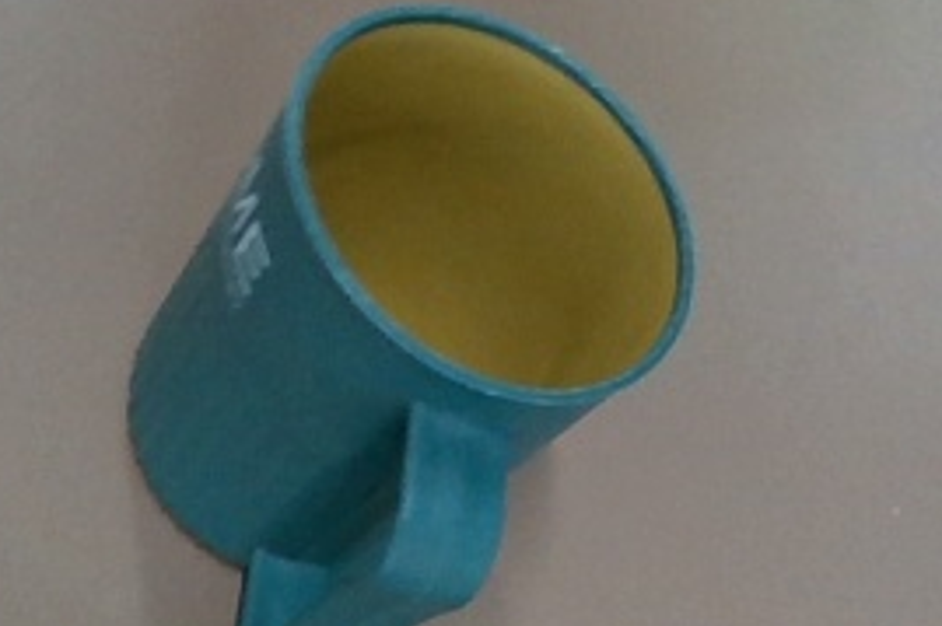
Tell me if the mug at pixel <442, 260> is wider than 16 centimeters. Nope.
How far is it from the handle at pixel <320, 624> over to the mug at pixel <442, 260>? 8.6 centimeters.
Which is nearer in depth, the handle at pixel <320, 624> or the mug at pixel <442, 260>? The handle.
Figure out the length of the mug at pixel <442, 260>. 11.8 centimeters.
